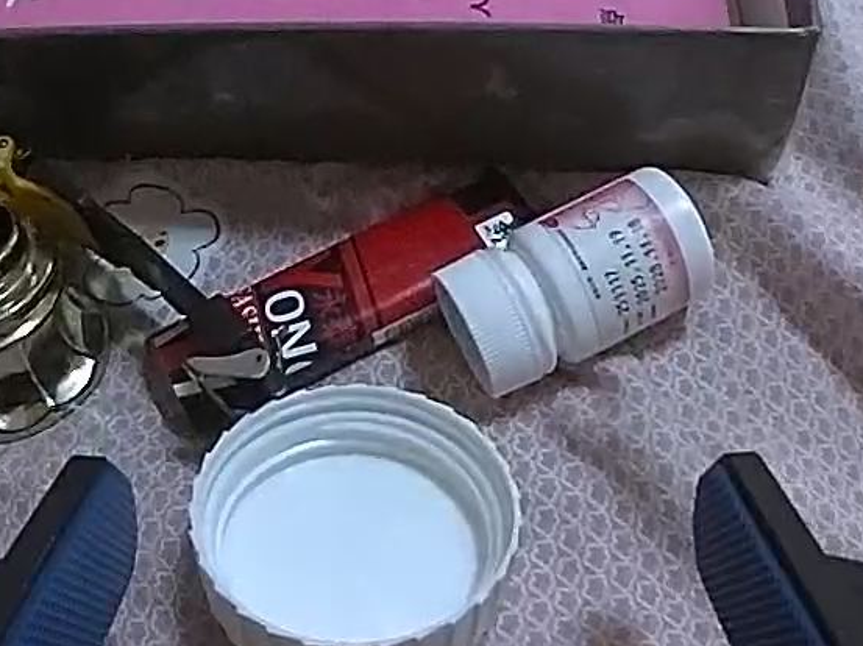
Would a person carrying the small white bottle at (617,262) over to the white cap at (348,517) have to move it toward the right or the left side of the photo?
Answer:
left
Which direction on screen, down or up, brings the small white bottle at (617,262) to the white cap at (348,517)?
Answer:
down
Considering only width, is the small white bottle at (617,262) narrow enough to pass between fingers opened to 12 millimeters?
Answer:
No
